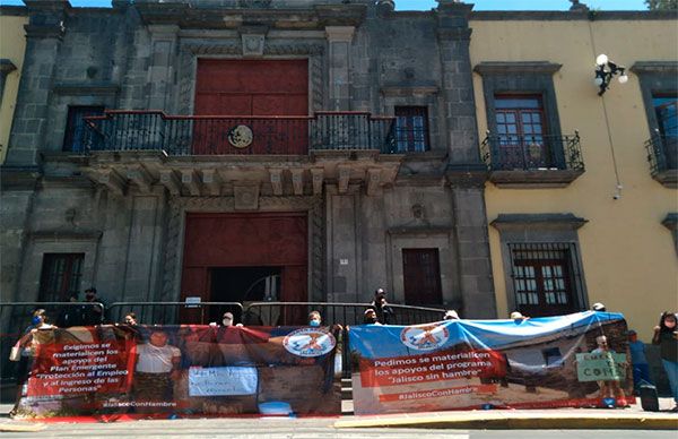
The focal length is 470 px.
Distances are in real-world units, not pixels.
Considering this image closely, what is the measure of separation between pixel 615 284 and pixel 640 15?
8.44m

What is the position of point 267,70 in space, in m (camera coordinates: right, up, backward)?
(-2.07, 4.29, -13.70)

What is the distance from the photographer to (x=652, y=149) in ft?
42.2

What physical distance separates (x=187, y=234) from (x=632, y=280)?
1130 cm

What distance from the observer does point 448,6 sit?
13992mm

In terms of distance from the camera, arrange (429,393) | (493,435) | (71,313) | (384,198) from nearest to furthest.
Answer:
1. (493,435)
2. (429,393)
3. (71,313)
4. (384,198)

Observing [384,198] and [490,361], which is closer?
[490,361]

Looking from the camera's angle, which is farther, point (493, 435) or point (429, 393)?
point (429, 393)

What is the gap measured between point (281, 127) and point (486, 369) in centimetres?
786

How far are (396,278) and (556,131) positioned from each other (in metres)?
6.16

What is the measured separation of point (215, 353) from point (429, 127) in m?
8.61

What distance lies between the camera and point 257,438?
5.76m

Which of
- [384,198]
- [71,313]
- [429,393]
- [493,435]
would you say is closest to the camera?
[493,435]

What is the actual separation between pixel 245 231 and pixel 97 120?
4.88 m

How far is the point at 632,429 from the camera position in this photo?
6.56 metres

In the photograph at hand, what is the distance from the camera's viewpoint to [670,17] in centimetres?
1433

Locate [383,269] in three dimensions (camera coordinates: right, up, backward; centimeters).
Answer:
(110, -124, -1173)

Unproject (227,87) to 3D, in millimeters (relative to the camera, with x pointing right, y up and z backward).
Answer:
(-3156, 3733, -13453)

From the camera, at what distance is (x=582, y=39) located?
14.0 metres

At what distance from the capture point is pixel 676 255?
12.0 m

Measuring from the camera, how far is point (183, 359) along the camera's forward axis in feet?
23.9

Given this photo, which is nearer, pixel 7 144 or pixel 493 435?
pixel 493 435

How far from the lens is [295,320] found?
11375mm
